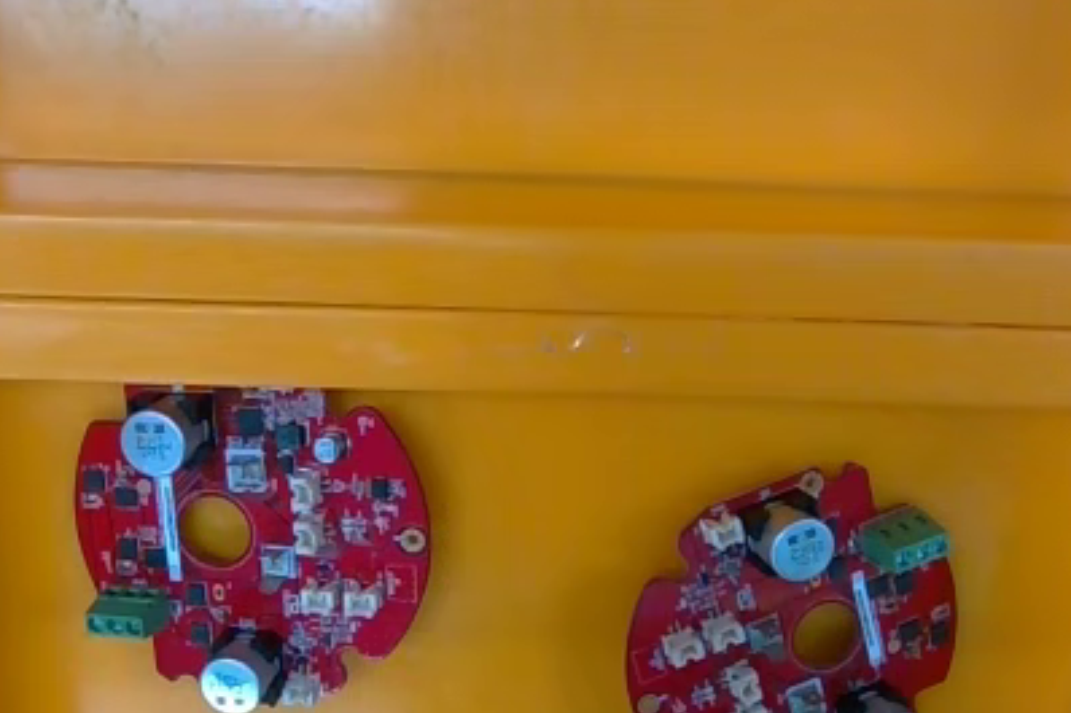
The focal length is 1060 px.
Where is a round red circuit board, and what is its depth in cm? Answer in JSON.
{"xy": [332, 536], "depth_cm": 25.8}
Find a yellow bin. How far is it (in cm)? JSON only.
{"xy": [830, 52], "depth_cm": 23.6}
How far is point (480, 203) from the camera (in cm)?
21.6
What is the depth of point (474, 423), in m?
0.262
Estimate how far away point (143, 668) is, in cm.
28.4
